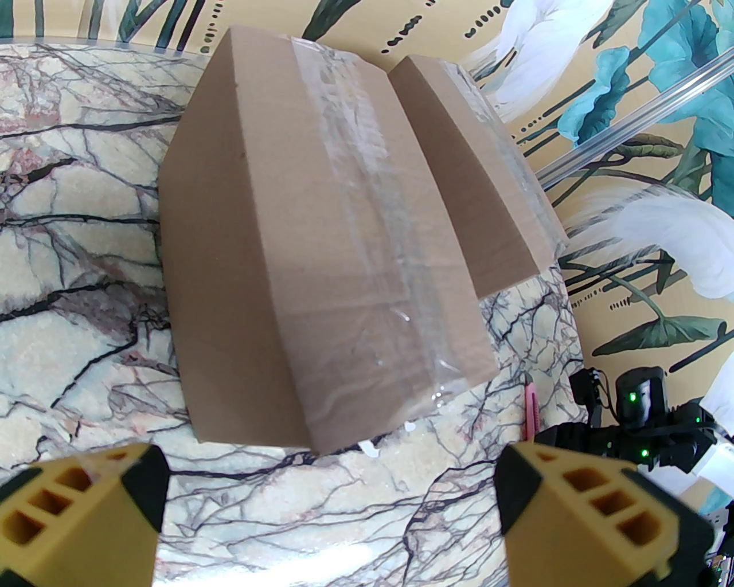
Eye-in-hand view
the box @ 327,319 depth (from camera) (centimeters)	15
